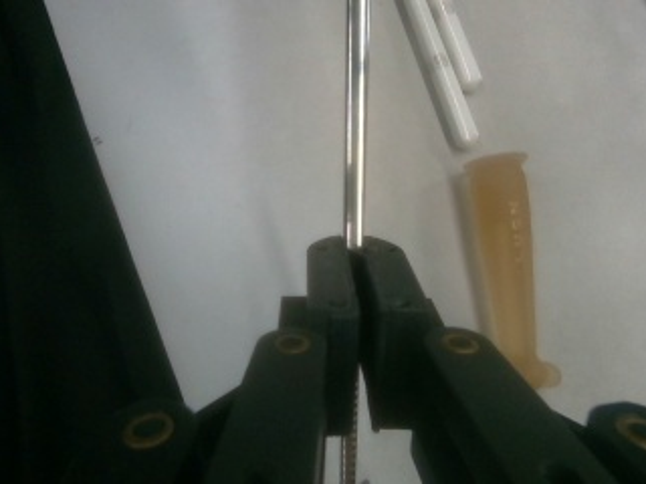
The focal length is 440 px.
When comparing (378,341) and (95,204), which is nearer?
(378,341)

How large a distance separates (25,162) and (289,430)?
0.152m

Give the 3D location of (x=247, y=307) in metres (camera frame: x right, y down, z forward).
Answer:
(-0.026, 0.022, 0.149)

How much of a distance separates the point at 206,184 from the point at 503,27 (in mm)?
129

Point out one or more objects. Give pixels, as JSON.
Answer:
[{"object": "thin metal chopstick", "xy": [354, 122]}]

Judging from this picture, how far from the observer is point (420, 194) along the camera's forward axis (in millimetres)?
160

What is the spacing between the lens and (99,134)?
0.150 metres

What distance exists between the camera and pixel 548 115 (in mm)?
169

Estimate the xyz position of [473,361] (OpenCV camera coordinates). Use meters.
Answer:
(0.022, 0.018, 0.065)

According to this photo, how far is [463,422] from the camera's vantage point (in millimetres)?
56

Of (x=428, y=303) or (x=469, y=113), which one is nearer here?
(x=428, y=303)

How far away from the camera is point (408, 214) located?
0.159 metres

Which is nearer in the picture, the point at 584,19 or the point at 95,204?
the point at 95,204

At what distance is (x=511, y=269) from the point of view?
150 mm

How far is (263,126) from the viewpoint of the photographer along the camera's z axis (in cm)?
15.7

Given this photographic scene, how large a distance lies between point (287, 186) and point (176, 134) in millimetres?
43

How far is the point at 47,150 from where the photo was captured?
5.94 inches

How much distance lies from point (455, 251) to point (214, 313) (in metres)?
0.087
